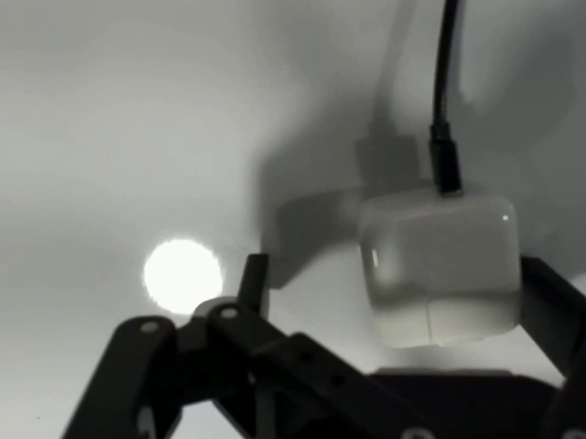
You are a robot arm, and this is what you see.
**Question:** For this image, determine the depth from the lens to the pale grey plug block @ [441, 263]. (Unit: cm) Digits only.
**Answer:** 13

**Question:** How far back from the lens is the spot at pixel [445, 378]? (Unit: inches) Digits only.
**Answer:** 4

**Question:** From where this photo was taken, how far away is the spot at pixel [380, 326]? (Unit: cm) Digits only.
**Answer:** 14

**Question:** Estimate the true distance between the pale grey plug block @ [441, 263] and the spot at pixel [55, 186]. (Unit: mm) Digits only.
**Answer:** 137

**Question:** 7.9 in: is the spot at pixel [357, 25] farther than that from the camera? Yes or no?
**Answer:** No.

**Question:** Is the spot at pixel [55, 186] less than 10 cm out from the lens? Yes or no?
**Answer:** No.

